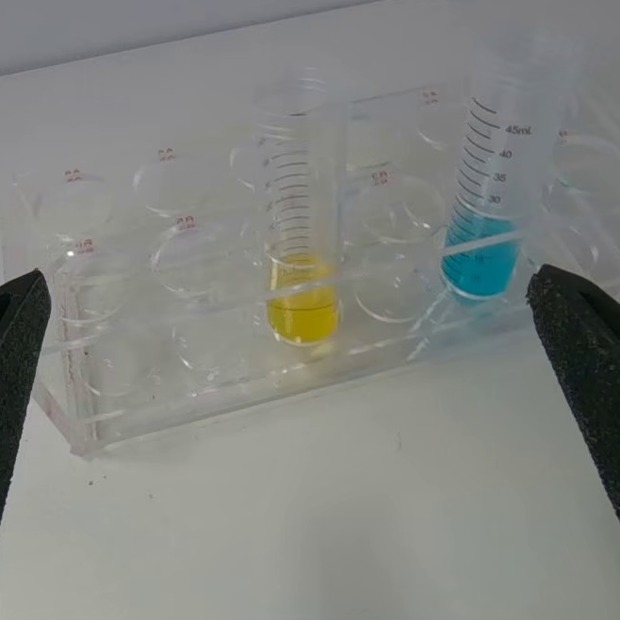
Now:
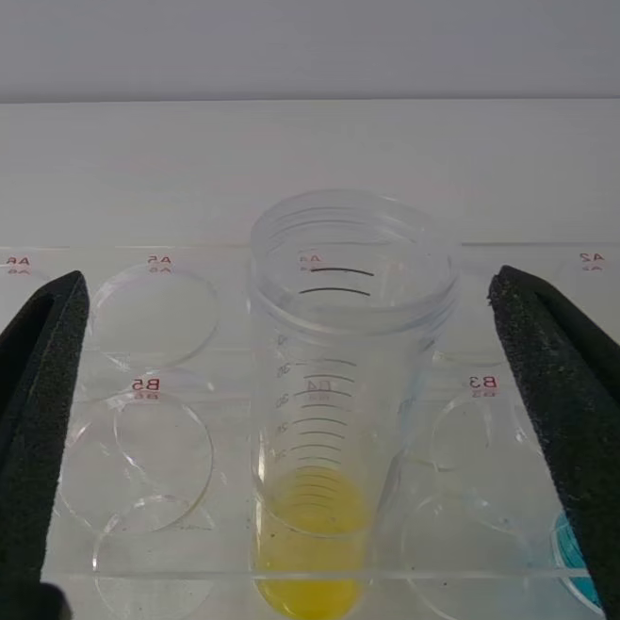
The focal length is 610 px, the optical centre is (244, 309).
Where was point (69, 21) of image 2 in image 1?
[7, 2]
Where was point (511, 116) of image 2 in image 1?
[368, 17]
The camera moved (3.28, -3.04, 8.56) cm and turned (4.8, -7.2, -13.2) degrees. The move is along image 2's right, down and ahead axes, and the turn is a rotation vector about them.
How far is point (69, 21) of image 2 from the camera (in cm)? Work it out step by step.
Same point in image 1: (7, 2)
Lens distortion: small
Corrected for the turn = (7, 2) rotated by (-4.8, 7.2, 13.2) degrees = (163, 38)
Shift in x = 163 - 69 = 94 px
Pixels from centre = 163 - 244 = -81 px
Depth = (focal length * move right - pixels from centre * move ahead) / shift = (610 * 3.28 - (-81) * 8.56) / 94 = (2000.8 - (-693.36)) / 94 = 2694.16 / 94 = 28.7 cm
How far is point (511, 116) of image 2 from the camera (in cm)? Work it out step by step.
Same point in image 1: (368, 17)
Lens distortion: small
Corrected for the turn = (368, 17) rotated by (-4.8, 7.2, 13.2) degrees = (503, 111)
Shift in x = 503 - 511 = -8 px, too small to triangulate
Depth by eye ≈ 30.8 cm
